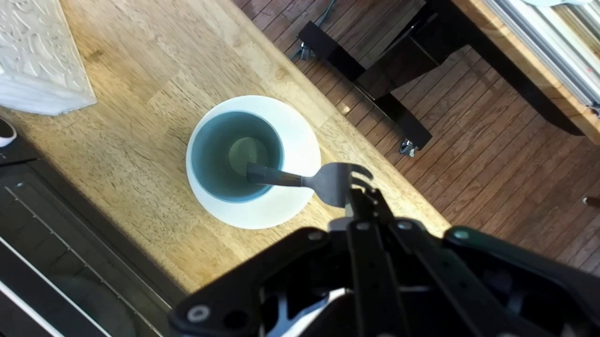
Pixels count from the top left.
* **depth reading for the spot at 503,55:** 57.6 cm
* **sensor-to-spot at 407,78 distance:** 91.9 cm
* **direct distance the spot at 503,55–the spot at 47,318:** 68.5 cm
